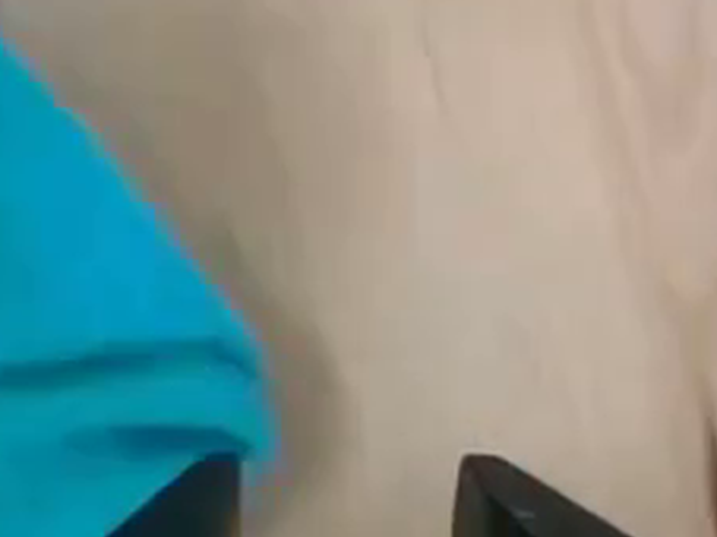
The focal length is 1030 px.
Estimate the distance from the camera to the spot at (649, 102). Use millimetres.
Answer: It's roughly 144 mm from the lens.
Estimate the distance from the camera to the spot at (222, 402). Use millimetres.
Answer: It's roughly 150 mm from the lens.
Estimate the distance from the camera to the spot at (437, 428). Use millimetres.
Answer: It's roughly 143 mm from the lens.
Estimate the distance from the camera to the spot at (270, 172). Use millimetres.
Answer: It's roughly 157 mm from the lens.
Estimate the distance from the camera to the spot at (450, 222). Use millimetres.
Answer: It's roughly 148 mm from the lens.
